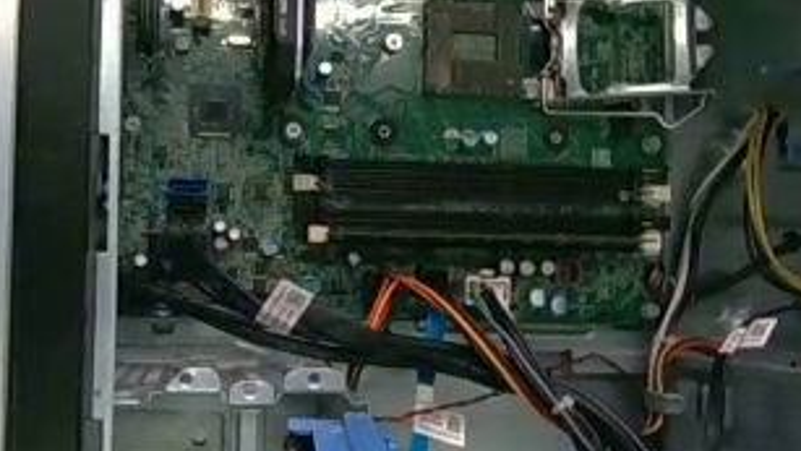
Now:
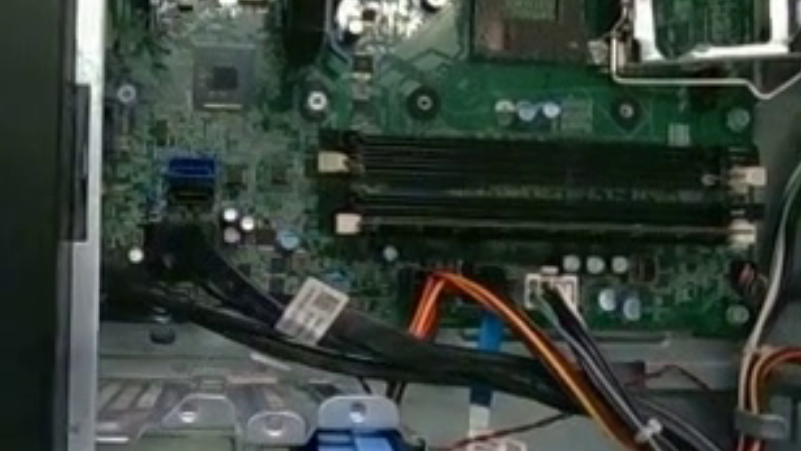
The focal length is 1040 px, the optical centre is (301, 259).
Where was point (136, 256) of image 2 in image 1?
[141, 261]
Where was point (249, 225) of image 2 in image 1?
[235, 235]
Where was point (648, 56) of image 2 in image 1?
[573, 91]
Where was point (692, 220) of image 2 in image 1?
[607, 230]
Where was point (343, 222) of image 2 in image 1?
[314, 233]
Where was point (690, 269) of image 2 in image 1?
[609, 271]
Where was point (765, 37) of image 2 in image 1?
[671, 76]
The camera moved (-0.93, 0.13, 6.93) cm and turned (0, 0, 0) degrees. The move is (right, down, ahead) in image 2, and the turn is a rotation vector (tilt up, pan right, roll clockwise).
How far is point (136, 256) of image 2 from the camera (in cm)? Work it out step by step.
Same point in image 1: (141, 261)
Lens distortion: small
Corrected for the turn = (141, 261) rotated by (0, 0, 0) degrees = (141, 261)
Shift in x = 141 - 136 = 5 px, too small to triangulate
Depth ~ 34.4 cm
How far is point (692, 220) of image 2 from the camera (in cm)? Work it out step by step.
Same point in image 1: (607, 230)
Lens distortion: small
Corrected for the turn = (607, 230) rotated by (0, 0, 0) degrees = (607, 230)
Shift in x = 607 - 692 = -85 px
Pixels from centre = 607 - 301 = 306 px
Depth = (focal length * move right - pixels from centre * move ahead) / shift = (1040 * (-0.93) - 306 * 6.93) / (-85) = (-967.2 - 2120.58) / (-85) = -3087.78 / (-85) = 36.3 cm
